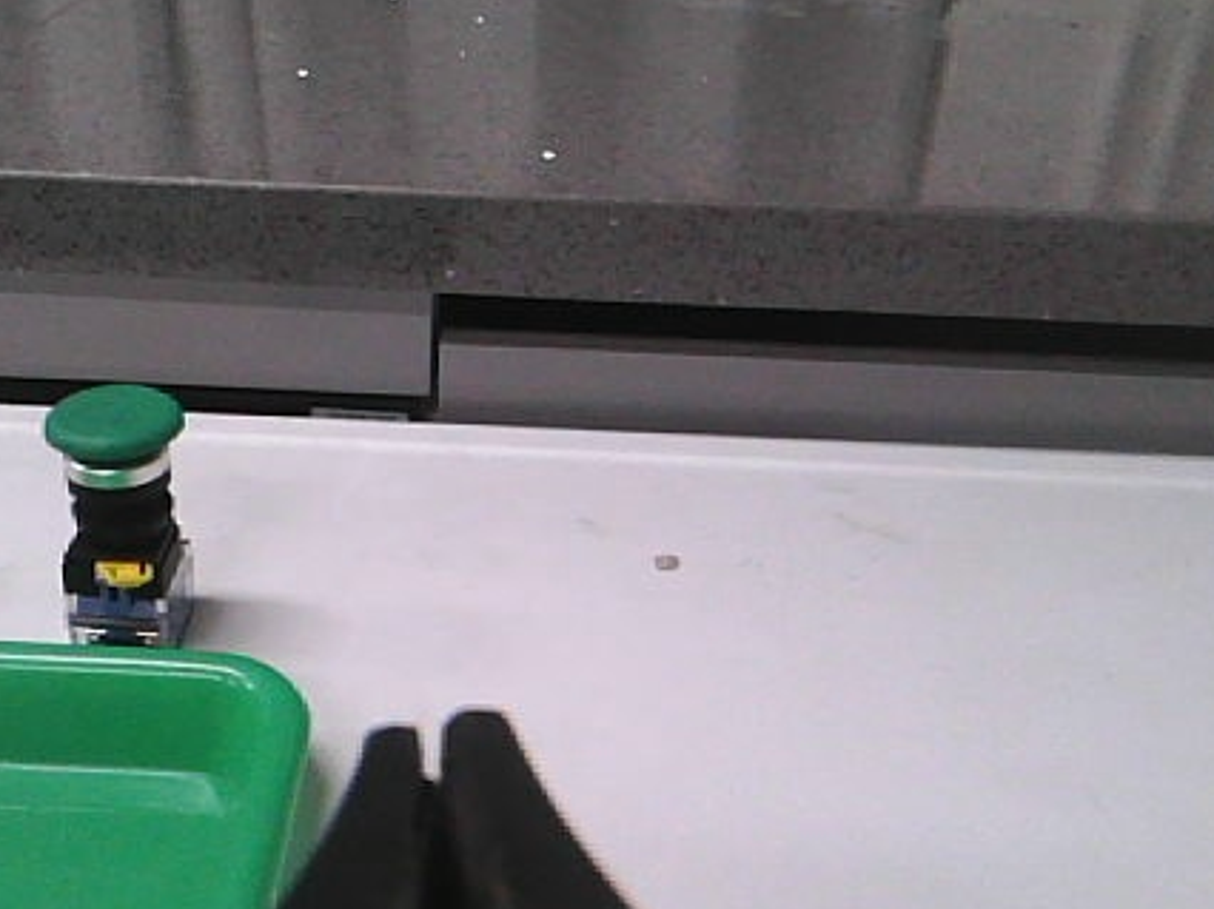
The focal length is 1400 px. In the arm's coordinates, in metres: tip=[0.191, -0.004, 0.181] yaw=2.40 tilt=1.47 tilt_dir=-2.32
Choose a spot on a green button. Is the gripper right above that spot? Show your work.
Green button: at (106, 426)
Where the gripper would land: below the image
Error right in the image ≈ -0.089 m
Error up in the image ≈ 0.257 m
Image right, in the arm's axes = (cos(yaw), sin(yaw)) = (cos(2.40), sin(2.40)) = (-0.737, 0.675)
Image up, in the arm's axes = (-sin(yaw), cos(yaw)) = (-0.675, -0.737)
Move = error right × image right + error up × image up = -0.089 × (-0.737, 0.675) + 0.257 × (-0.675, -0.737) = (-0.108, -0.249) m
Target = tip + move = (0.191, -0.004) + (-0.108, -0.249) = (0.083, -0.253) m
Length of the move = √((-0.108)² + (-0.249)²) = 0.271 m
Lined up (within 0.02 m)? 0.271 ≥ 0.02, so no
